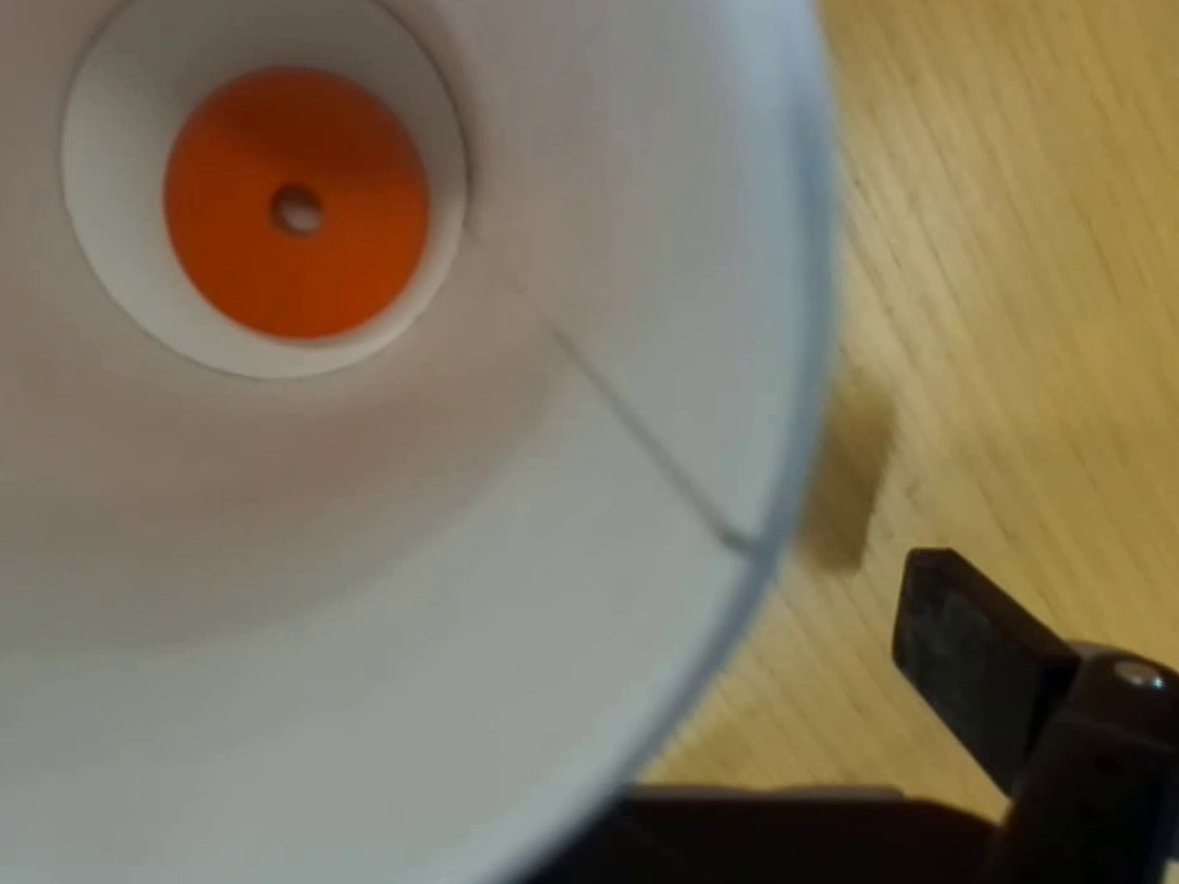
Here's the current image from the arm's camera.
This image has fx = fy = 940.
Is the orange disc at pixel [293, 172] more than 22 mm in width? yep
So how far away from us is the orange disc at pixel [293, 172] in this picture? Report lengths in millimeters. 134 mm
